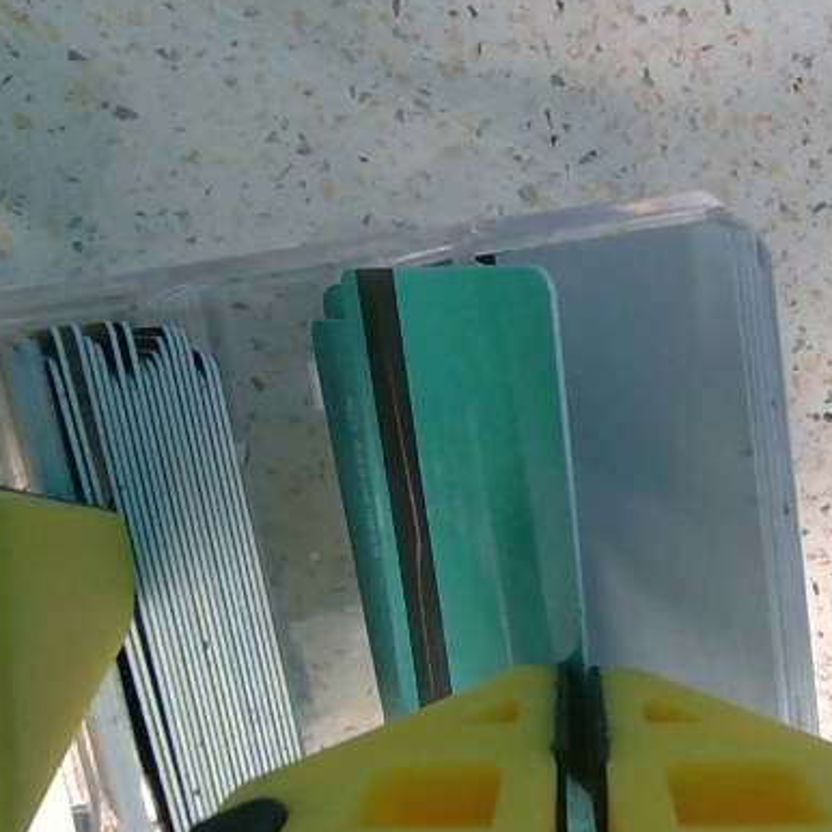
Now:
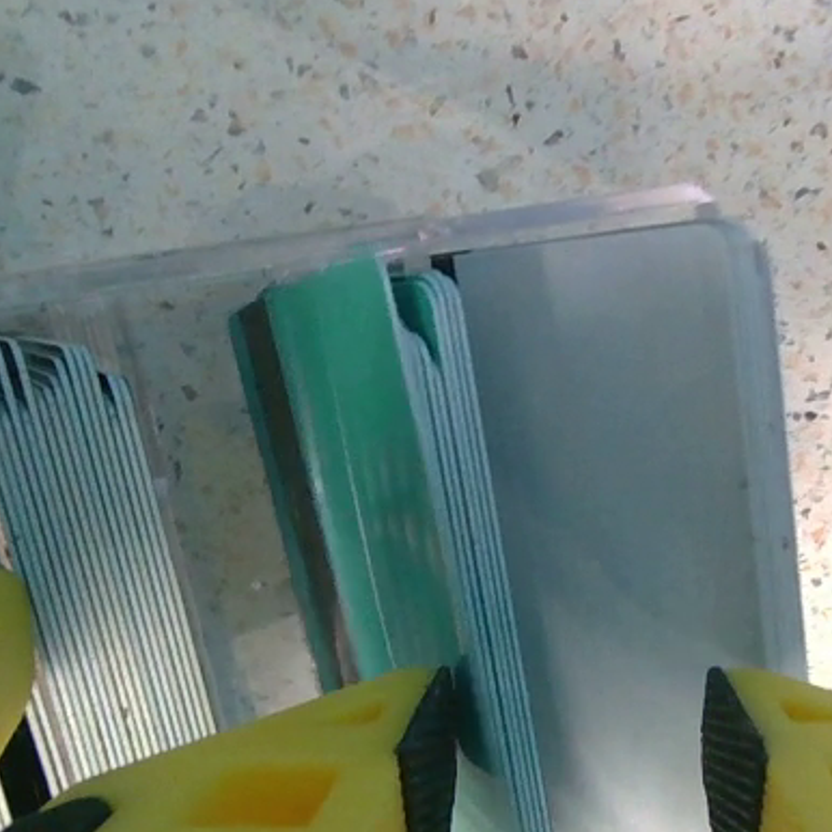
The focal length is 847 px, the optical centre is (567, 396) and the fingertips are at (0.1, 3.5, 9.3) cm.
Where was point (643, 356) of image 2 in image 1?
[657, 341]
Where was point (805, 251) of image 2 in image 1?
[822, 261]
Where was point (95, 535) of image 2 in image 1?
[186, 489]
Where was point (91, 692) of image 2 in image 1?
[178, 624]
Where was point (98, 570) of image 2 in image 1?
[187, 518]
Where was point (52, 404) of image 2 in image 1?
[155, 375]
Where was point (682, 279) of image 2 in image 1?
[695, 273]
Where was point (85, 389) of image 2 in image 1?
[181, 364]
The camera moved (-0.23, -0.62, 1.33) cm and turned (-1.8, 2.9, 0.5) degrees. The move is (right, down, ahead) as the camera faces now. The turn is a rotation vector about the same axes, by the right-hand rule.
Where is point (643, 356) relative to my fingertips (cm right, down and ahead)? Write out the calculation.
Same point in image 1: (657, 341)
Lens distortion: small
Corrected for the turn = (657, 341) rotated by (1.8, -2.9, -0.5) degrees = (613, 314)
Shift in y = 314 - 356 = -42 px
Pixels from centre = 314 - 396 = -82 px
Depth = (focal length * move down - pixels from centre * move ahead) / shift = (847 * (-0.62) - (-82) * 1.33) / (-42) = (-525.14 - (-109.06)) / (-42) = -416.08 / (-42) = 9.9 cm
Right of the camera = (x - centre x) * depth / focal length = (643 - 567) * 9.9 / 847 = 0.9 cm
Down from the camera = (y - centre y) * depth / focal length = (356 - 396) * 9.9 / 847 = -0.5 cm
From the fingertips = (right, down, depth) - fingertips = (0.9, -0.5, 9.9) - (0.1, 3.5, 9.3) = (0.8, -4.0, 0.6) cm
Would the fingertips close on that exact spot? no
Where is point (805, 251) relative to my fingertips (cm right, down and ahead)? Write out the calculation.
Same point in image 1: (822, 261)
Lens distortion: small
Corrected for the turn = (822, 261) rotated by (1.8, -2.9, -0.5) degrees = (776, 234)
Shift in x = 776 - 805 = -29 px
Pixels from centre = 776 - 567 = 209 px
Depth = (focal length * move right - pixels from centre * move ahead) / shift = (847 * (-0.23) - 209 * 1.33) / (-29) = (-194.81 - 277.97) / (-29) = -472.78 / (-29) = 16.3 cm
Right of the camera = (x - centre x) * depth / focal length = (805 - 567) * 16.3 / 847 = 4.6 cm
Down from the camera = (y - centre y) * depth / focal length = (251 - 396) * 16.3 / 847 = -2.8 cm
From the fingertips = (right, down, depth) - fingertips = (4.6, -2.8, 16.3) - (0.1, 3.5, 9.3) = (4.5, -6.3, 7.0) cm
Would the fingertips close on that exact spot? no
